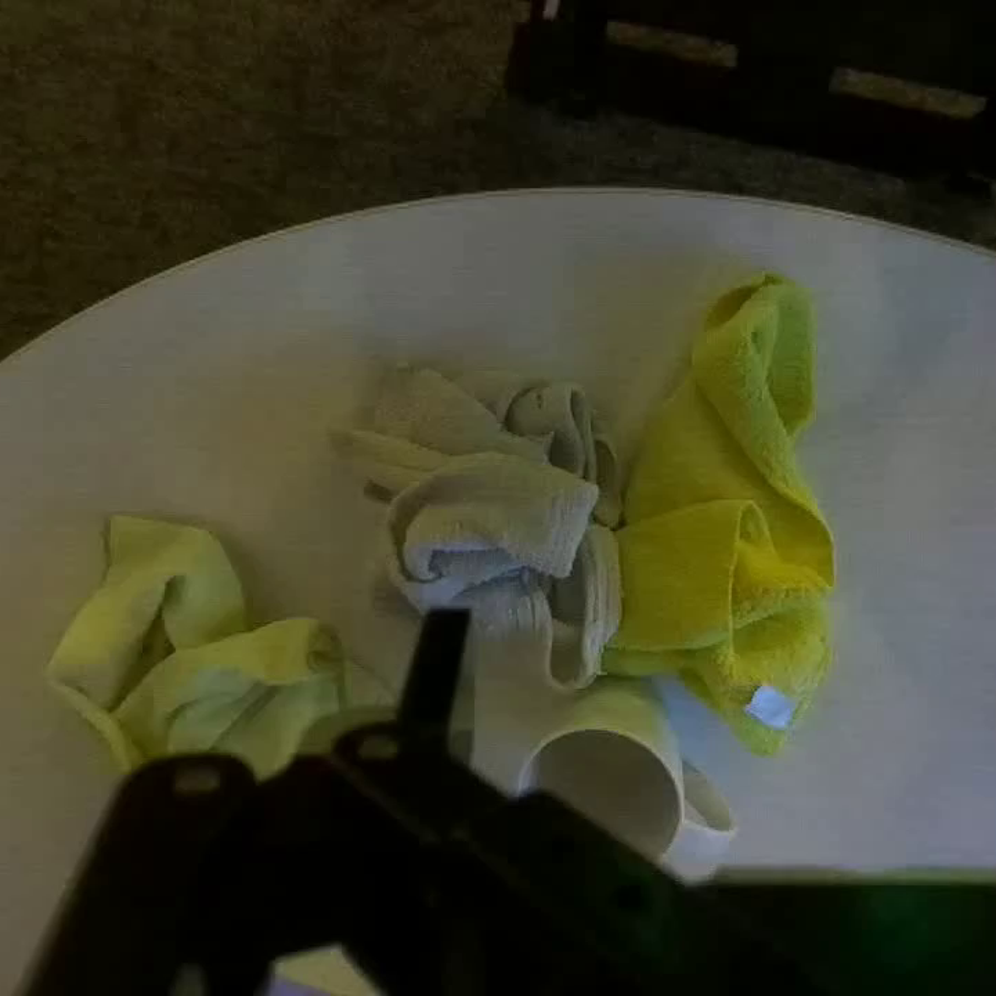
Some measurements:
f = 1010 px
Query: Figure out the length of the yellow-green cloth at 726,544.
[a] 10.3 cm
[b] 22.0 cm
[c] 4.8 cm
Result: b
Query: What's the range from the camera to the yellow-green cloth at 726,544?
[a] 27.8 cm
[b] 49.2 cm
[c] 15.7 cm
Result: b
